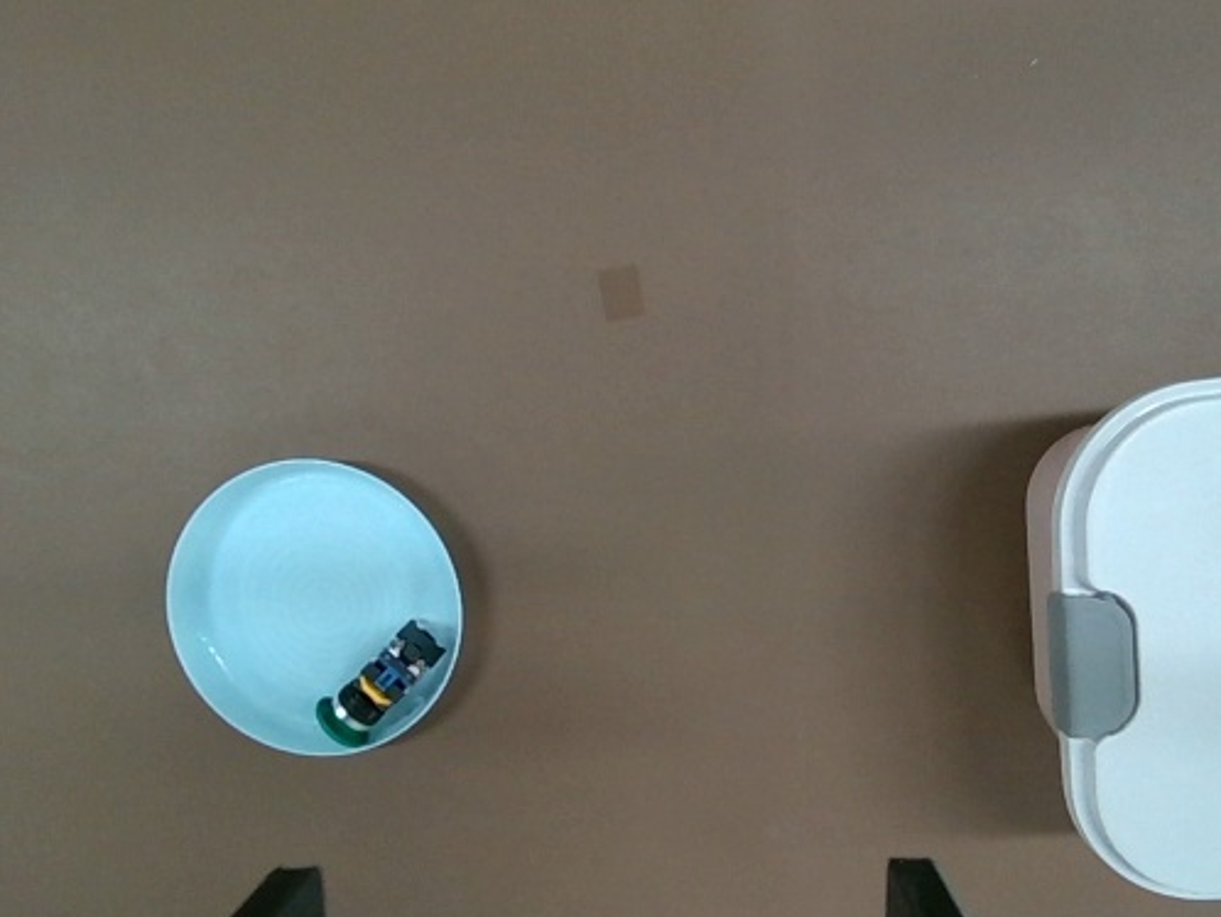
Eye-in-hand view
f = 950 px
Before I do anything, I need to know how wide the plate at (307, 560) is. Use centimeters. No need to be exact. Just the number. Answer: 18
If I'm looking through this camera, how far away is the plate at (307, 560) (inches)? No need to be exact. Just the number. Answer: 23
